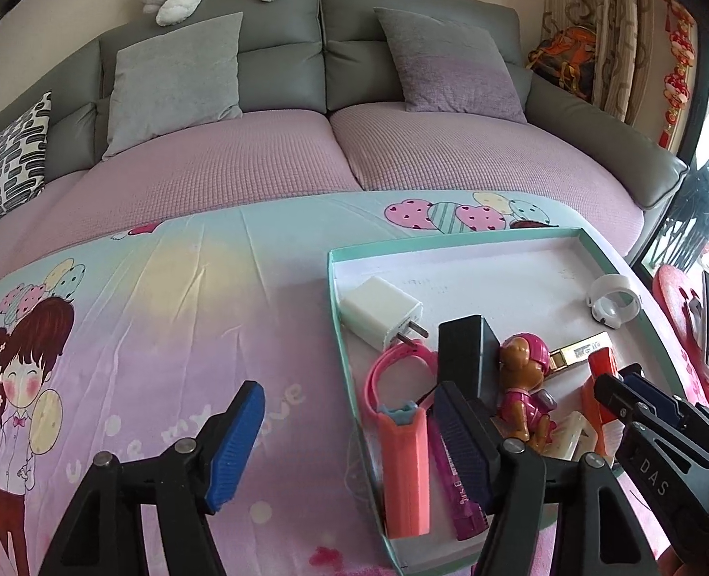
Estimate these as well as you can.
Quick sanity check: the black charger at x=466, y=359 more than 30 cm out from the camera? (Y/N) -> N.
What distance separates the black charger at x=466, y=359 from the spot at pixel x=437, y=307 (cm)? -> Around 8.1 cm, point to point.
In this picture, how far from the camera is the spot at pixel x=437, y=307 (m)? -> Roughly 0.233 m.
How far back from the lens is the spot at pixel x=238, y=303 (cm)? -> Roughly 23.8 cm.
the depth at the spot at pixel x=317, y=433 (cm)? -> 17.0 cm from the camera.
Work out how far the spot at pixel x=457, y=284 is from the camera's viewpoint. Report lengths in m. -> I'd estimate 0.249 m.
